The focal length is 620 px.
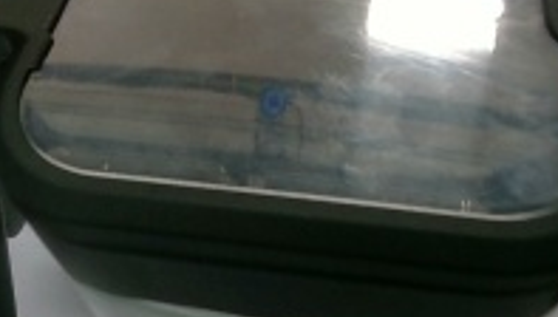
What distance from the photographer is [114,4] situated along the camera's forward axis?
0.087 metres

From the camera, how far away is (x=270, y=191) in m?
0.068

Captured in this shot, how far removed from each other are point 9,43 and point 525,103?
0.221 feet

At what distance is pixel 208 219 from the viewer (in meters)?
0.067

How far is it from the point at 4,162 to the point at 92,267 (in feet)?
0.055

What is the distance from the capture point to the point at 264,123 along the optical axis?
7.4 cm

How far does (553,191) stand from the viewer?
0.067 meters

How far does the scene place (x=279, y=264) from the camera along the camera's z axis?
69 mm

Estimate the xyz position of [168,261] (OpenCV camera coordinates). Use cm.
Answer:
(-1.3, 1.2, 7.2)

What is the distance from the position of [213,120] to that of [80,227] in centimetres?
2.0

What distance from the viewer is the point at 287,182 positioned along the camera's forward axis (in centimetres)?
6.8

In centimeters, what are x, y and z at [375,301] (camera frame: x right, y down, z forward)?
(1.1, 1.7, 7.3)

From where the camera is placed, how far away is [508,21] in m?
0.083
